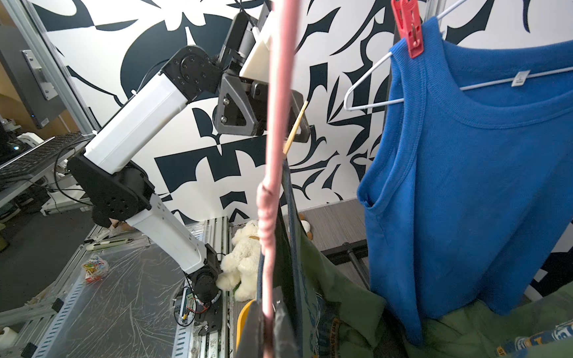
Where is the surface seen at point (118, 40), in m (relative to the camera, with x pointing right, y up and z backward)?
(-0.426, 0.325, -0.549)

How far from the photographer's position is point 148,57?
0.579m

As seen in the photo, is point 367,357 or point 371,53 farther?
point 371,53

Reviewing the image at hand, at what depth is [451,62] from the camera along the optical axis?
24.6 cm

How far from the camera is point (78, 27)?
0.522m

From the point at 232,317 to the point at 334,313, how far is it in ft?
0.901

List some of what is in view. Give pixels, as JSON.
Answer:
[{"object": "pink hanger", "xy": [277, 123]}]

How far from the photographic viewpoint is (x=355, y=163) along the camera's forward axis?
880mm

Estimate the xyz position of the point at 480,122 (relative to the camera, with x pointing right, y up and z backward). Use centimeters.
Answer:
(22.6, 6.1, -27.4)

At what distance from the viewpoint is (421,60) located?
239mm

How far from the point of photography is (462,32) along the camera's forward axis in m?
0.605

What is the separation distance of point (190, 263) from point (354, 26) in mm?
731

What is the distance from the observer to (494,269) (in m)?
0.423

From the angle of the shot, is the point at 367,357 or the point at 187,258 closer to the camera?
the point at 367,357

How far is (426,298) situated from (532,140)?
0.305m

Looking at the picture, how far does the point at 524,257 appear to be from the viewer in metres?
0.386

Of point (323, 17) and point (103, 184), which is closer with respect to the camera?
point (103, 184)

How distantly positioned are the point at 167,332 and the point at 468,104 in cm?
73.1
